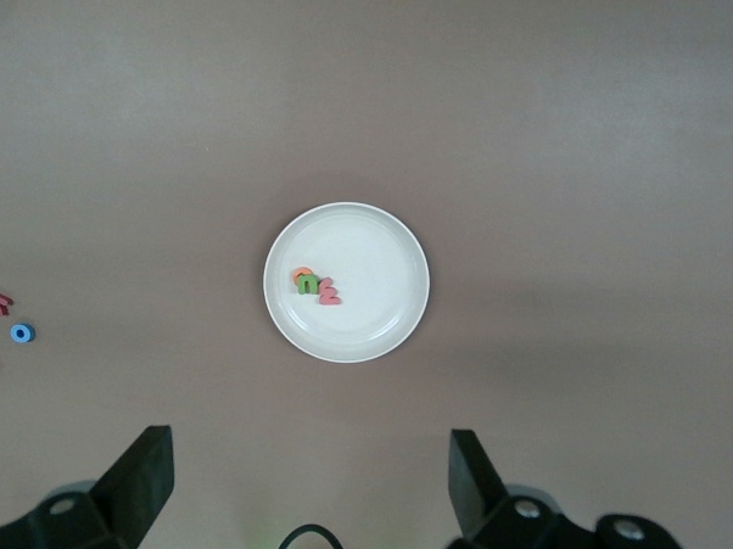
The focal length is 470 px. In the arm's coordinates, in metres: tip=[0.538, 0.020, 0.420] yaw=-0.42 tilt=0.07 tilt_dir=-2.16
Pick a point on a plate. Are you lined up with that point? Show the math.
Plate: pixel (352, 242)
Going straight down, the gripper lands at: (337, 254)
Error right in the picture ≈ 0.018 m
Error up in the picture ≈ 0.014 m
Picture right, in the arm's axes = (cos(yaw), sin(yaw)) = (cos(-0.42), sin(-0.42)) = (0.913, -0.408)
Picture up, in the arm's axes = (-sin(yaw), cos(yaw)) = (0.408, 0.913)
Move = error right * picture right + error up * picture up = 0.018 * (0.913, -0.408) + 0.014 * (0.408, 0.913) = (0.022, 0.005) m
Target = tip + move = (0.538, 0.020) + (0.022, 0.005) = (0.560, 0.025) m
Length of the move = sqrt(0.022^2 + 0.005^2) = 0.023 m
Lined up (within 0.02 m)? 0.023 >= 0.02, so no
